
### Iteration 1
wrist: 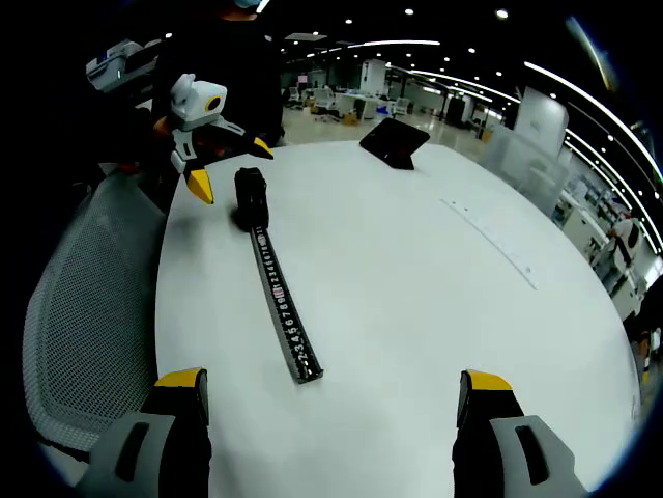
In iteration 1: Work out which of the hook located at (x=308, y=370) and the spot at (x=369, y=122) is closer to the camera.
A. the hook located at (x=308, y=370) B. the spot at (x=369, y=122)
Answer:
A. the hook located at (x=308, y=370)
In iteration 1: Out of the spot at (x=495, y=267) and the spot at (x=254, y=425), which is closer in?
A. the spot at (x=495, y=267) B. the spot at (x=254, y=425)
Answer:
B. the spot at (x=254, y=425)

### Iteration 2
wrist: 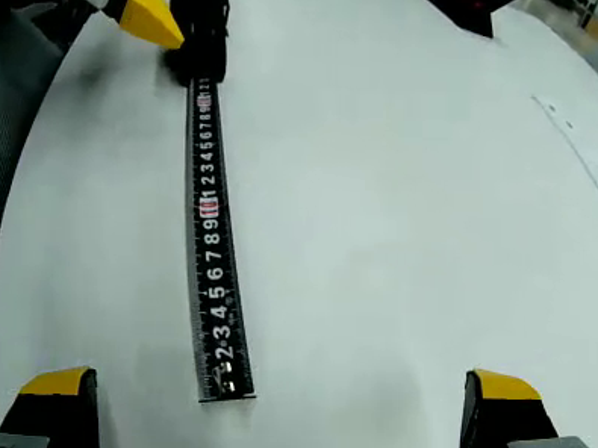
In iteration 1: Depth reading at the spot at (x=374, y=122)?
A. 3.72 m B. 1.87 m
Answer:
A. 3.72 m
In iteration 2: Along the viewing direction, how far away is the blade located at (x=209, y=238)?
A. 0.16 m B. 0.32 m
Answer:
A. 0.16 m
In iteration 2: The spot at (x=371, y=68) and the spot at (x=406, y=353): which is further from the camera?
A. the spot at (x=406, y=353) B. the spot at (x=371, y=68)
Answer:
B. the spot at (x=371, y=68)
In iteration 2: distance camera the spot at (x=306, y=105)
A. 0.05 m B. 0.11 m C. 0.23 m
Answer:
C. 0.23 m
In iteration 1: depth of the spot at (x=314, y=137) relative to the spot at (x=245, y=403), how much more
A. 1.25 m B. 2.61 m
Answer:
B. 2.61 m
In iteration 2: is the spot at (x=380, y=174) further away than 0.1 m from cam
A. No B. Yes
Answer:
B. Yes
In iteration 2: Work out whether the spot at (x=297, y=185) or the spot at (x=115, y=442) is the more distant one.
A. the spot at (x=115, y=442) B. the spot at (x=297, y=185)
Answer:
B. the spot at (x=297, y=185)
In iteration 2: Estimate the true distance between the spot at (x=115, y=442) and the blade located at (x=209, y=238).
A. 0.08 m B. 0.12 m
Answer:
B. 0.12 m
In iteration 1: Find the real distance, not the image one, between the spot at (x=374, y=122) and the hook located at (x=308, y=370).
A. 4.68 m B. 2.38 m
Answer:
A. 4.68 m
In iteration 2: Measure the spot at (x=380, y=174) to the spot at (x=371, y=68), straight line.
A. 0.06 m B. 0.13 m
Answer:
B. 0.13 m
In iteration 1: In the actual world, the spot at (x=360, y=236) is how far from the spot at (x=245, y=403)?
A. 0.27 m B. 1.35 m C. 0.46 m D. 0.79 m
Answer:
A. 0.27 m
